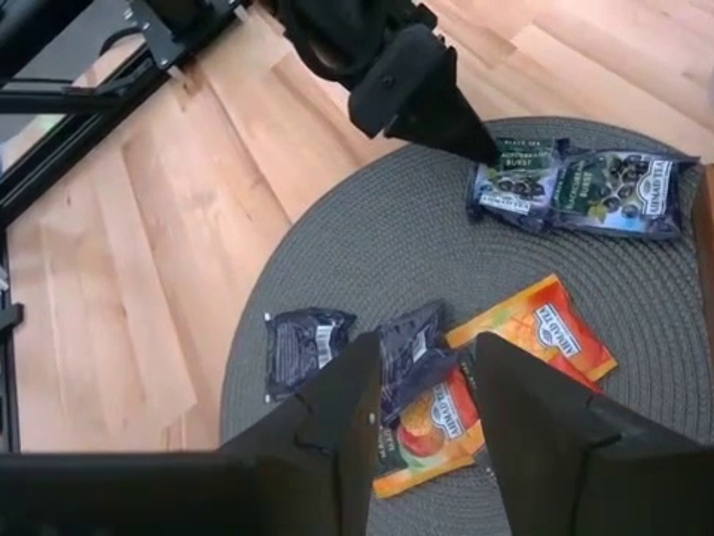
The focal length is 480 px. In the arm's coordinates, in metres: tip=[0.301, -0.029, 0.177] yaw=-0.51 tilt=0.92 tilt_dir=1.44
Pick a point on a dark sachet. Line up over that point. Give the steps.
Dark sachet: at (308, 332)
Spot straight below the gripper: (555, 446)
Offset right in the image ≈ -0.158 m
Offset up in the image ≈ 0.084 m
Image right, in the arm's axes = (cos(yaw), sin(yaw)) = (cos(-0.51), sin(-0.51)) = (0.873, -0.488)
Image up, in the arm's axes = (-sin(yaw), cos(yaw)) = (0.488, 0.873)
Move = offset right * image right + offset up * image up = -0.158 * (0.873, -0.488) + 0.084 * (0.488, 0.873) = (-0.097, 0.150) m
Goal = tip + move = (0.301, -0.029) + (-0.097, 0.150) = (0.204, 0.121) m
Length of the move = sqrt((-0.097)^2 + 0.150^2) = 0.179 m
Lined up already (within 0.02 m)? 0.179 >= 0.02, so no
